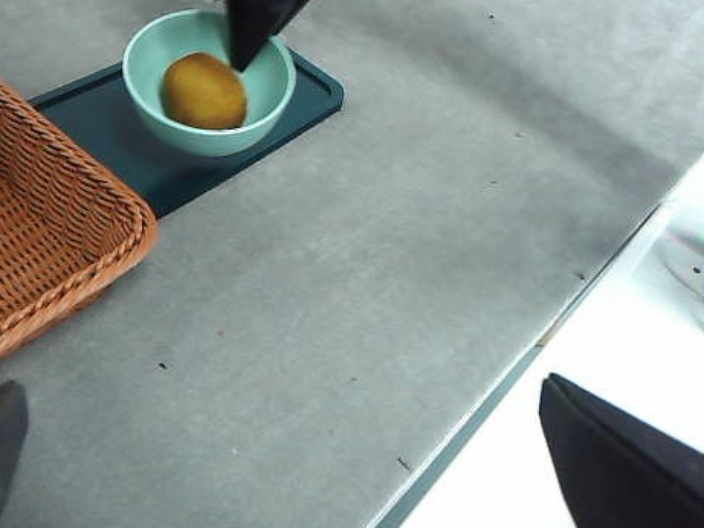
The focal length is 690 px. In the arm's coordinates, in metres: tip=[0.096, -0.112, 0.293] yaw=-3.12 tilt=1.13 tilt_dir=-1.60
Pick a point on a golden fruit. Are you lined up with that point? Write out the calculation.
Golden fruit: at (202, 90)
Spot straight below the gripper: below the image
Gap right in the image ≈ -0.046 m
Gap up in the image ≈ 0.383 m
Image right, in the arm's axes = (cos(yaw), sin(yaw)) = (cos(-3.12), sin(-3.12)) = (-1.000, -0.022)
Image up, in the arm's axes = (-sin(yaw), cos(yaw)) = (0.022, -1.000)
Move = gap right * image right + gap up * image up = -0.046 * (-1.000, -0.022) + 0.383 * (0.022, -1.000) = (0.054, -0.382) m
Target = tip + move = (0.096, -0.112) + (0.054, -0.382) = (0.150, -0.494) m
Distance to move = sqrt(0.054^2 + (-0.382)^2) = 0.386 m
Lined up (within 0.02 m)? 0.386 >= 0.02, so no
